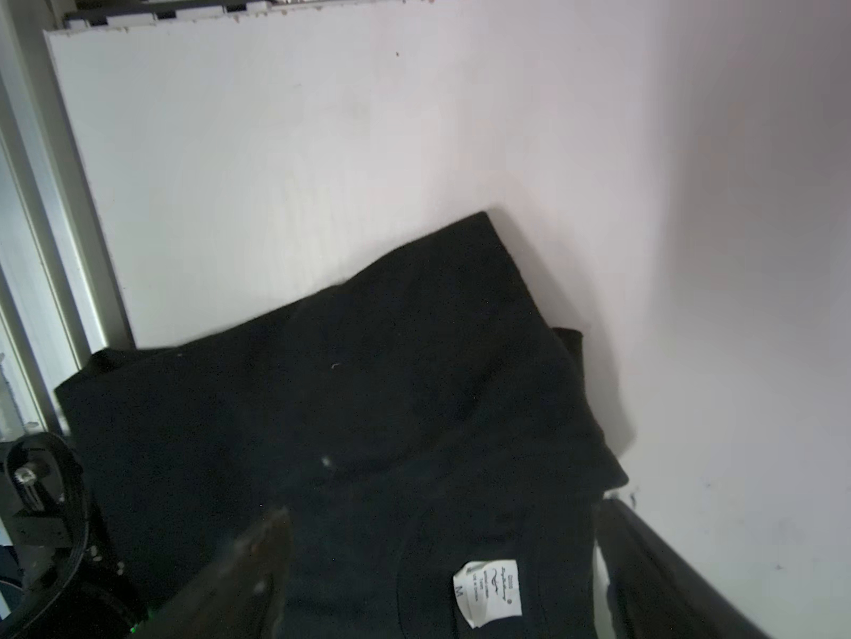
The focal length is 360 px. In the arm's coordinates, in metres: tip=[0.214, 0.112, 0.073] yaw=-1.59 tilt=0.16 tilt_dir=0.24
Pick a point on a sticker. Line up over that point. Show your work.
Sticker: pixel (485, 582)
Going straight down, the gripper lands at: (454, 407)
Gap right in the image ≈ 0.015 m
Gap up in the image ≈ -0.089 m
Image right, in the arm's axes = (cos(yaw), sin(yaw)) = (cos(-1.59), sin(-1.59)) = (-0.019, -1.000)
Image up, in the arm's axes = (-sin(yaw), cos(yaw)) = (1.000, -0.019)
Move = gap right × image right + gap up × image up = 0.015 × (-0.019, -1.000) + (-0.089) × (1.000, -0.019) = (-0.089, -0.013) m
Goal = tip + move = (0.214, 0.112) + (-0.089, -0.013) = (0.125, 0.099) m
Length of the move = √((-0.089)² + (-0.013)²) = 0.090 m
Lined up already (within 0.02 m)? 0.090 ≥ 0.02, so no
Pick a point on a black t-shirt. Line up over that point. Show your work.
Black t-shirt: pixel (386, 409)
Going straight down, the gripper lands at: (454, 407)
Gap right in the image ≈ -0.028 m
Gap up in the image ≈ -0.003 m
Image right, in the arm's axes = (cos(yaw), sin(yaw)) = (cos(-1.59), sin(-1.59)) = (-0.019, -1.000)
Image up, in the arm's axes = (-sin(yaw), cos(yaw)) = (1.000, -0.019)
Move = gap right × image right + gap up × image up = -0.028 × (-0.019, -1.000) + (-0.003) × (1.000, -0.019) = (-0.002, 0.028) m
Goal = tip + move = (0.214, 0.112) + (-0.002, 0.028) = (0.212, 0.140) m
Length of the move = √((-0.002)² + 0.028²) = 0.028 m
Lined up already (within 0.02 m)? 0.028 ≥ 0.02, so no
